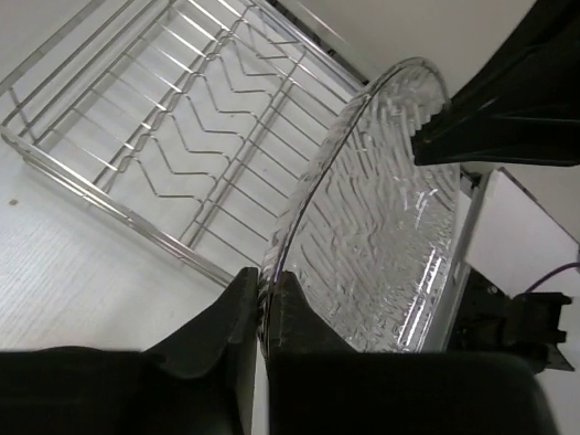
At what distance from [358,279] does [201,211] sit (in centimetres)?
30.8

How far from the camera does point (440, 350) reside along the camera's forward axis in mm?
576

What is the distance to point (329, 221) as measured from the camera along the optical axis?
0.179 metres

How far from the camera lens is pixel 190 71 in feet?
1.706

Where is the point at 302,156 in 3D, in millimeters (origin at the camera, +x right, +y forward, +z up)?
(16, 562, 78)

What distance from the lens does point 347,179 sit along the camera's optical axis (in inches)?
7.26

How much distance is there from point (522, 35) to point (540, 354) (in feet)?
1.362

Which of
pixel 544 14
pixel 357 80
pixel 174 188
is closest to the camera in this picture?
pixel 544 14

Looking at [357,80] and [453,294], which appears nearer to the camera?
[453,294]

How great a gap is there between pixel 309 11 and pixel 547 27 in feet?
1.802

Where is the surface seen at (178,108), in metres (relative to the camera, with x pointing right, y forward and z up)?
(-0.129, 0.500, 0.125)

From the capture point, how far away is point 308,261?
0.171m

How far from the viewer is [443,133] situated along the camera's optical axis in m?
0.199

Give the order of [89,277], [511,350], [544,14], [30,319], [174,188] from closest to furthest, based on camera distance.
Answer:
[544,14] → [30,319] → [89,277] → [174,188] → [511,350]

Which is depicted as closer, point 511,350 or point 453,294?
point 511,350

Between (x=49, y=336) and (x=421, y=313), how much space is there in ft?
1.070

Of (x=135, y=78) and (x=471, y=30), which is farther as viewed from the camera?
(x=471, y=30)

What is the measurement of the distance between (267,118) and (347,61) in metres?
0.233

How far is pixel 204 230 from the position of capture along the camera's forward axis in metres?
0.473

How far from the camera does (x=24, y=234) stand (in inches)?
15.46

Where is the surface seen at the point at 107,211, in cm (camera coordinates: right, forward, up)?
(-18.0, 42.4, 0.6)

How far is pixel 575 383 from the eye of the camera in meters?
0.680

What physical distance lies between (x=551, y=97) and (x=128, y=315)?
38.0 cm
